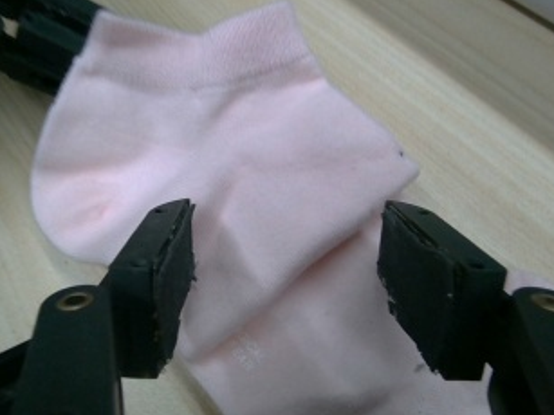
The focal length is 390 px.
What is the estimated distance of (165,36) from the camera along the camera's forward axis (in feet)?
0.33

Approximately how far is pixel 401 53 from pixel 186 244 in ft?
0.38

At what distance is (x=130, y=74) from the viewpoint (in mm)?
104

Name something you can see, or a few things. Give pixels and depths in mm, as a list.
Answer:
- sock [231,143]: 102 mm

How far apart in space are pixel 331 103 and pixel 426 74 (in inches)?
2.45

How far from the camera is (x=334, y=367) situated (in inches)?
4.24

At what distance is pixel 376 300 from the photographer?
110mm

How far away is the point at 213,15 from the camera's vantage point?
16.0 cm

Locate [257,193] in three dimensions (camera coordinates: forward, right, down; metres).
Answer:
(0.098, -0.005, -0.003)

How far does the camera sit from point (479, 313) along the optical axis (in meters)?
0.07

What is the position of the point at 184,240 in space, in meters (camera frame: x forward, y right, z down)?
(0.081, -0.019, 0.007)

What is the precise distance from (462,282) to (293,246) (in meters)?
0.04

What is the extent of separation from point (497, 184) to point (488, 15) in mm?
73

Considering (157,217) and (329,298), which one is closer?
(157,217)

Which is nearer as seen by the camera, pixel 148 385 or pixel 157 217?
pixel 157 217

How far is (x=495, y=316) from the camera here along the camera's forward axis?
0.07 m

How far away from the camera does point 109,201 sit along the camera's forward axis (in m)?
0.10
